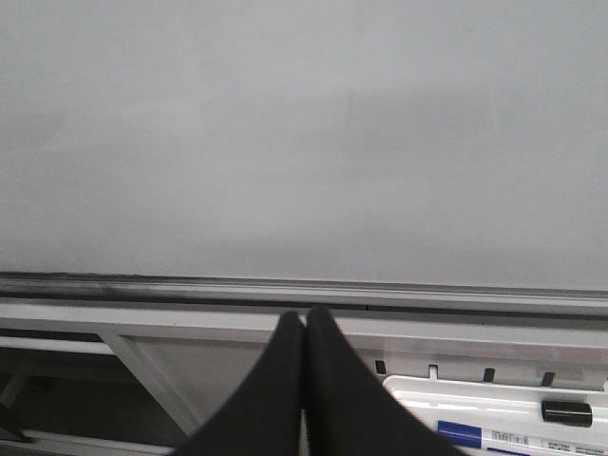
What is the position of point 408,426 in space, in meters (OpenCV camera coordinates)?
(0.014, 0.030, 0.067)

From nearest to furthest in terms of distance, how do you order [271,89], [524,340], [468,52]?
[468,52] < [271,89] < [524,340]

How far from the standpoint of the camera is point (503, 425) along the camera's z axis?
33.8cm

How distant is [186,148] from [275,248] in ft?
0.26

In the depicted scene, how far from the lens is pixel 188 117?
8.50 inches

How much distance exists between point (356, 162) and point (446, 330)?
0.15 m

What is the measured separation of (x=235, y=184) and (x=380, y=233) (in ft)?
0.27

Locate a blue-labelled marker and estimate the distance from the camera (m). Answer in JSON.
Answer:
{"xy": [494, 439], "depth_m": 0.332}

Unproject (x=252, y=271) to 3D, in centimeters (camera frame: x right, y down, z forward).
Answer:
(-3.5, 3.3, 29.3)

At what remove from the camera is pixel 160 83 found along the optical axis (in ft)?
0.68

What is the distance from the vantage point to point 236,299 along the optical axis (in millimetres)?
311

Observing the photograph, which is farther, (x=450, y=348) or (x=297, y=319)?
(x=450, y=348)

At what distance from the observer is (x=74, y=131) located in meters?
0.23

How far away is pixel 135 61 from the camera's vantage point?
0.20 m

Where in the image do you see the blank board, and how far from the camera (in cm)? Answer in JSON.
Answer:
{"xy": [304, 123], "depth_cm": 20.8}

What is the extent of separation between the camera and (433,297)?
0.907ft

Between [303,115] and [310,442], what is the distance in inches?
5.60

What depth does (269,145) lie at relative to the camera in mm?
220

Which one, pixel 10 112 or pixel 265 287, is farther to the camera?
pixel 265 287
